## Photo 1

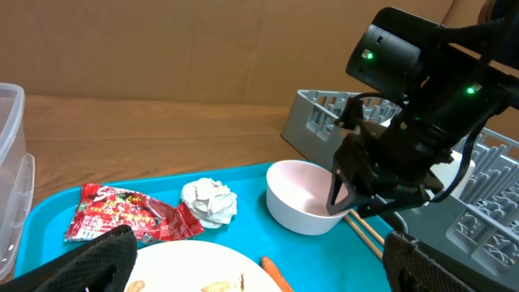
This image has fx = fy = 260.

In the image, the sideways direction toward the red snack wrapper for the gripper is left.
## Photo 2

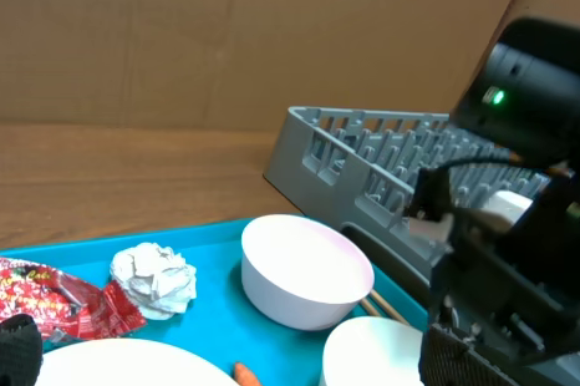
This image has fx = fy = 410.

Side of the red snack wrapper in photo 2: left.
